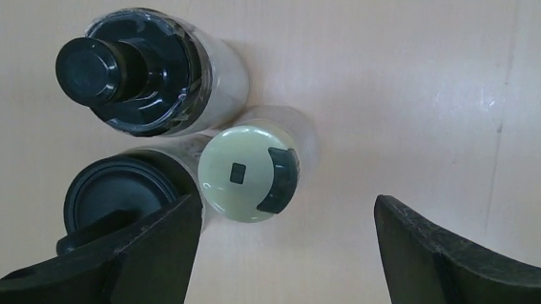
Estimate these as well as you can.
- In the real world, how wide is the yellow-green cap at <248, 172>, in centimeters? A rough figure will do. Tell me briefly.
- The width of the yellow-green cap at <248, 172> is 5 centimeters.
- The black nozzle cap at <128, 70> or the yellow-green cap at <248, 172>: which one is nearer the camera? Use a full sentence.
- The black nozzle cap at <128, 70> and the yellow-green cap at <248, 172> differ in depth, and the closer of them is the black nozzle cap.
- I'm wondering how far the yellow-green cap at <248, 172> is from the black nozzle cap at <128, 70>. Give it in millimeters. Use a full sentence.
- Measured point to point, the black nozzle cap at <128, 70> and the yellow-green cap at <248, 172> are 65 millimeters apart.
